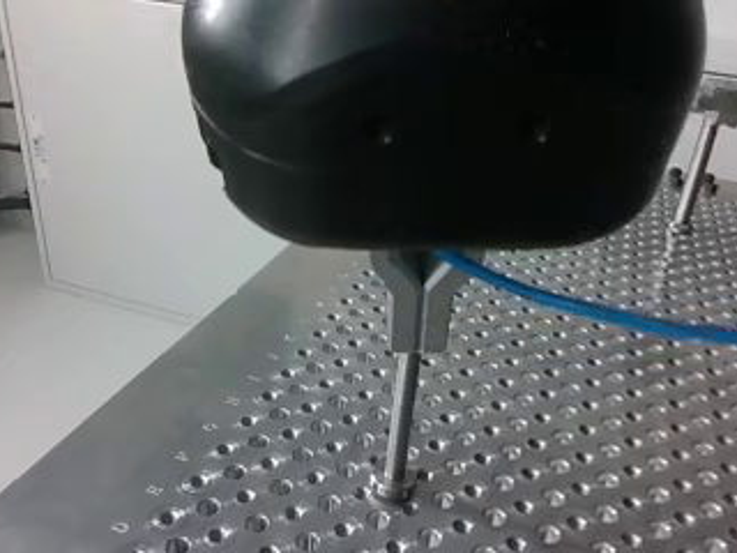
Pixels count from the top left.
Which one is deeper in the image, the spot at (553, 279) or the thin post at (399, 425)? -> The spot at (553, 279)
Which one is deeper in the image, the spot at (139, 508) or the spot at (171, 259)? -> The spot at (171, 259)
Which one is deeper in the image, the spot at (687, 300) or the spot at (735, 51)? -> The spot at (735, 51)
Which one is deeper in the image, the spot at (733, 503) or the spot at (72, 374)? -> The spot at (72, 374)
